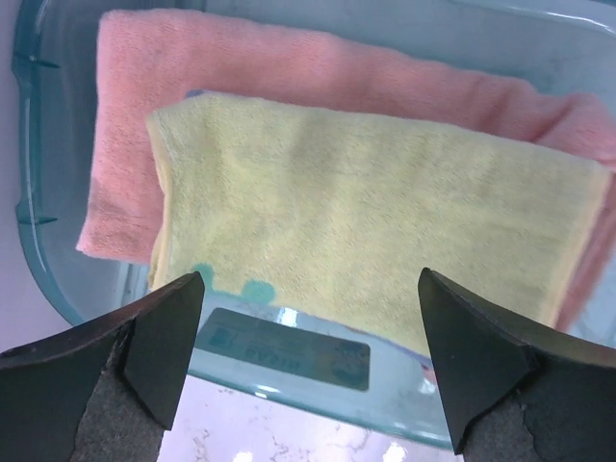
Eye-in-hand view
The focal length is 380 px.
Can the camera see the folded salmon-pink towel right now?
Yes.
How far left/right must the TCP travel to sit in line with the teal plastic tray at <319, 385>?
Right 0.005 m.
Give a pixel on the folded pale yellow towel, and its distance along the optical axis in m.
<375, 220>, 0.216 m
